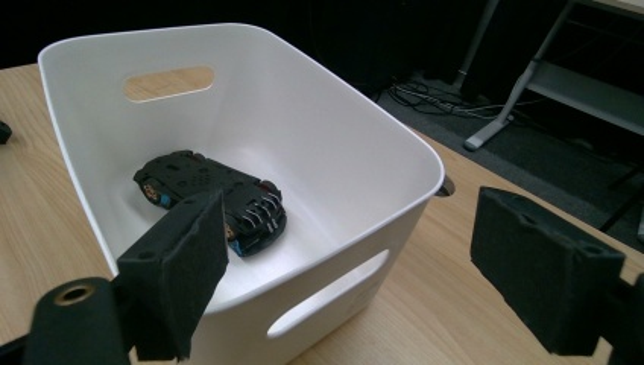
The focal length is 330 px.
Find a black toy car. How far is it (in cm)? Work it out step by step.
Pixel: (181, 174)
Edges: (155, 158), (280, 234)
Apparent size = sqrt((280 - 155)^2 + (234 - 158)^2) = 146 px
True size: about 14.3 cm
Depth = focal length * true size / apparent size = 330 * 14.3 / 146 = 32.3 cm
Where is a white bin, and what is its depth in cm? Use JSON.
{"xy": [278, 120], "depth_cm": 33.7}
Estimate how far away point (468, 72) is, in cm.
185.8
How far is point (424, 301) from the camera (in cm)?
29.1
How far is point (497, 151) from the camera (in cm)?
157.1
